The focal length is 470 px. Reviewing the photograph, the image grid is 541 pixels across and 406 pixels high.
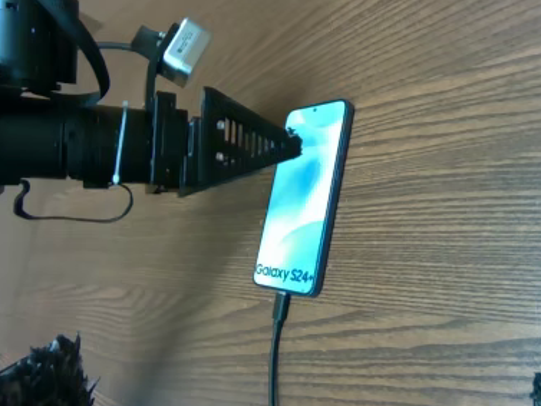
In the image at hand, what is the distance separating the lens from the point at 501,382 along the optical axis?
0.232m

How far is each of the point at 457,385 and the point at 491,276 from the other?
0.209 feet

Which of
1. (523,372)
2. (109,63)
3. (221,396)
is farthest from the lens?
(109,63)

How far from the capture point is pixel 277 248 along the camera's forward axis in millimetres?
384

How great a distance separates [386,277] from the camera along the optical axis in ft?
0.995

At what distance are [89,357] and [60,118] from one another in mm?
393

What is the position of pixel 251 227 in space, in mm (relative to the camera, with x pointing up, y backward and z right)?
(-22, -432, -15)

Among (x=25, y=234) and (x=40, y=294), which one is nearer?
(x=40, y=294)

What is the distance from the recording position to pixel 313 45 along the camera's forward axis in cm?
43.6

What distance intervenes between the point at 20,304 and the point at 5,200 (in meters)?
0.207

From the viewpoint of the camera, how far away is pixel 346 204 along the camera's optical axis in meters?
0.348

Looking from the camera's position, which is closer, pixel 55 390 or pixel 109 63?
pixel 55 390

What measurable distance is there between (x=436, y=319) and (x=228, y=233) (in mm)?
238

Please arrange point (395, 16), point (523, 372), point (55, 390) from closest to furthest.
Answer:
point (55, 390) < point (523, 372) < point (395, 16)

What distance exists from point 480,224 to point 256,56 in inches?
13.02

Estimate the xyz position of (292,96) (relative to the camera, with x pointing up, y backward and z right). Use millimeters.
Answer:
(100, -440, 22)

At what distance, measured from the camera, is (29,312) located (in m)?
0.857

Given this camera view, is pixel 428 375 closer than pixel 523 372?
No

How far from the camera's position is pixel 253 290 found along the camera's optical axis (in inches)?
15.98

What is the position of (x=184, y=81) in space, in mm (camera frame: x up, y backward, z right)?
(96, -373, -66)

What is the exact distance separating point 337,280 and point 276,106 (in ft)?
0.643

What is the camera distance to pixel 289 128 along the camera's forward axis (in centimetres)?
41.5

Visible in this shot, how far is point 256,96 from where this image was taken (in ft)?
1.597
